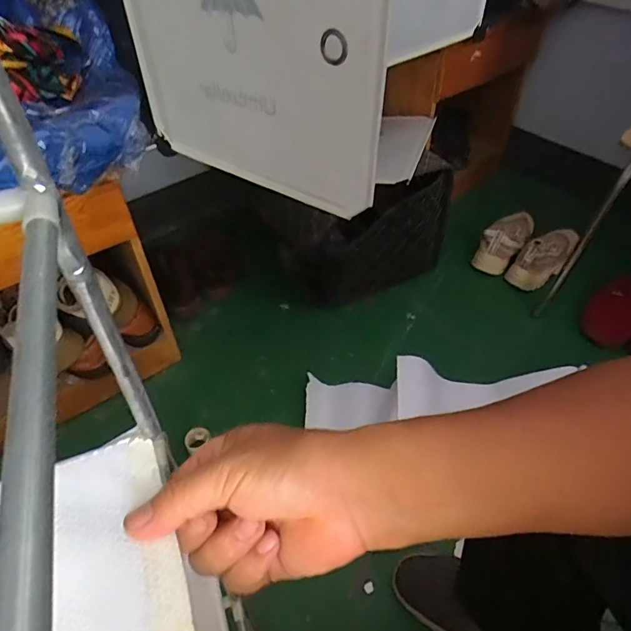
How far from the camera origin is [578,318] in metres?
1.158

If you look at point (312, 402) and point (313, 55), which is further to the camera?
point (312, 402)

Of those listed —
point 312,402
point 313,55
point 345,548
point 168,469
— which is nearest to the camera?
point 345,548

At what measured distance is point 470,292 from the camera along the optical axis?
1.221 meters

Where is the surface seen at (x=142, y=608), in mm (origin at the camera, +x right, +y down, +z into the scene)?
(-83, 141, 227)

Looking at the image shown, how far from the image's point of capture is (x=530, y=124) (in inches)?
60.03

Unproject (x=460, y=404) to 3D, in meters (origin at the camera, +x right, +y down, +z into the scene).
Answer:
(0.290, 0.179, 0.946)

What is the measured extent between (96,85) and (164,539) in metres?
0.655

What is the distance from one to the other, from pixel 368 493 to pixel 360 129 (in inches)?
13.90

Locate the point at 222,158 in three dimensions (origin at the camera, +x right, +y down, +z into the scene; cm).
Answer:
(-12.4, -20.8, 62.7)

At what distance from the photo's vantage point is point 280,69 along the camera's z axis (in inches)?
19.04

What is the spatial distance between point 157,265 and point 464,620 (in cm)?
100.4

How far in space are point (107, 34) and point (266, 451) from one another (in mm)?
694

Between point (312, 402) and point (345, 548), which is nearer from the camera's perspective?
point (345, 548)

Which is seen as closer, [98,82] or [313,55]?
[313,55]

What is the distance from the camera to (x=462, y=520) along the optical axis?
264 millimetres

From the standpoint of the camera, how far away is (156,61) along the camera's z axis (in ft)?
1.926

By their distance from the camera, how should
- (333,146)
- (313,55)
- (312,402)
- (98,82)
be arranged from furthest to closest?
(312,402) → (98,82) → (333,146) → (313,55)

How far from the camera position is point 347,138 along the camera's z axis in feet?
1.585

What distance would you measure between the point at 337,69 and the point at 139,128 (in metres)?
0.331

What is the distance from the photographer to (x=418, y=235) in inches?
44.22

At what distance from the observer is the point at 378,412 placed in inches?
38.37

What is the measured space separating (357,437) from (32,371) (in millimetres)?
182
